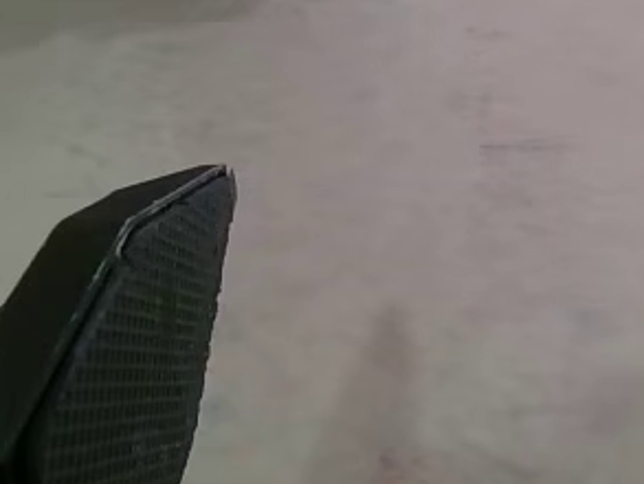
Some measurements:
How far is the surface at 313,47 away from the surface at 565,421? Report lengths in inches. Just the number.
5.3

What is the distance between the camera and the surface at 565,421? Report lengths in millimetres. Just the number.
163

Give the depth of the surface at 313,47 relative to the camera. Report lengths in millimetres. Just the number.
252

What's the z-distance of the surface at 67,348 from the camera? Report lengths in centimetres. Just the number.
6.8

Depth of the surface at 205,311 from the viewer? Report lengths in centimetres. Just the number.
9.8

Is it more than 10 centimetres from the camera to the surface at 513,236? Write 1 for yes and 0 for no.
1

